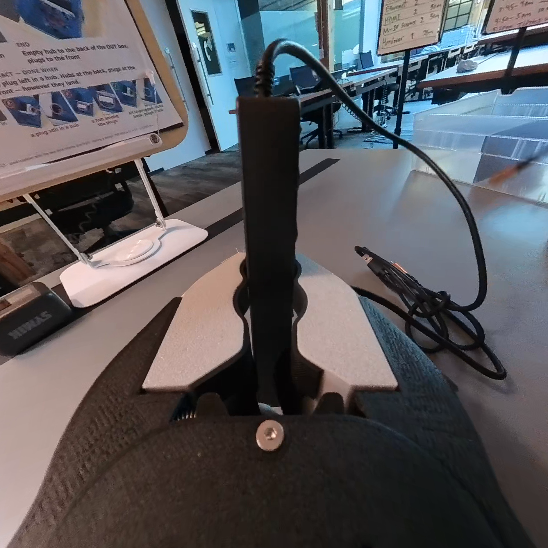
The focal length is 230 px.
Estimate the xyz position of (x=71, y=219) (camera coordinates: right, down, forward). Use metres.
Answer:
(-1.189, -0.319, 1.368)

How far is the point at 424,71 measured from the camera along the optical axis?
4079mm

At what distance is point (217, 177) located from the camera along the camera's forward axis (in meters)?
3.327

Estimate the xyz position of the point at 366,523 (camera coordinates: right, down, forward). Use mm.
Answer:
(15, 41, 39)

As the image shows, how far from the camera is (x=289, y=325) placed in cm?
11.4

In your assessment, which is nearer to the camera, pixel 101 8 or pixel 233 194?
pixel 101 8

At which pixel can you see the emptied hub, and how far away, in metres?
(269,182), 0.085 metres

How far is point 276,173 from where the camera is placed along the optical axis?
0.084 metres

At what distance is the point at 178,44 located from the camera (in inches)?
149.88

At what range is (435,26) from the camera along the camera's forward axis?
0.999m

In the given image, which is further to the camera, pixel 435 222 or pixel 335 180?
pixel 335 180

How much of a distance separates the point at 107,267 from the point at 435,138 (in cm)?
61.1

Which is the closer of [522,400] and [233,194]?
[522,400]

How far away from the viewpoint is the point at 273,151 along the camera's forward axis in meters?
0.080

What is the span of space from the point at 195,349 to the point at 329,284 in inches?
2.34

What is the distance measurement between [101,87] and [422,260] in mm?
455

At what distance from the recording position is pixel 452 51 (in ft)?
13.778

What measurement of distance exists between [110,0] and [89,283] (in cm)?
37.2
